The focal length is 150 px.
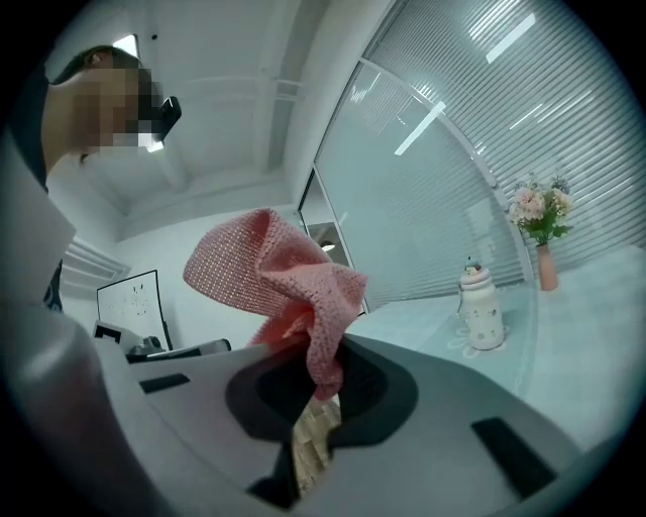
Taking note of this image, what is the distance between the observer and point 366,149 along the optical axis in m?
0.860

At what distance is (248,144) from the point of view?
1.925 m

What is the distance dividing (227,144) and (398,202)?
255.2 centimetres

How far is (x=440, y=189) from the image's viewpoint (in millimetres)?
556

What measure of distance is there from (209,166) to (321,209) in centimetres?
205.0

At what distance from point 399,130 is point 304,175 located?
54.73 inches

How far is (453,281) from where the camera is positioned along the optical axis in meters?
0.599

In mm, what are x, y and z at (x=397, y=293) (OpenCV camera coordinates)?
(479, 234, 951)

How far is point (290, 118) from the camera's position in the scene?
1.743 metres

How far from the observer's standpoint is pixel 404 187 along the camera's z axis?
2.374ft

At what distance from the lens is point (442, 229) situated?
1.979ft

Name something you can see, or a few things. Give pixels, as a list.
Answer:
- small bottle (480, 309)

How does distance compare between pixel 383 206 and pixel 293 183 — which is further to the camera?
pixel 293 183

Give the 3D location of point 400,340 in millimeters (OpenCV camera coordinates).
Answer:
(249, 276, 443)

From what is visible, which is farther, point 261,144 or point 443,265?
point 261,144

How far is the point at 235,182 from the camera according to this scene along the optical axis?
2.246 meters

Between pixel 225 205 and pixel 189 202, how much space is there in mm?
649

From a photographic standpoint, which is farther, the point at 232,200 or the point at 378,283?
the point at 232,200
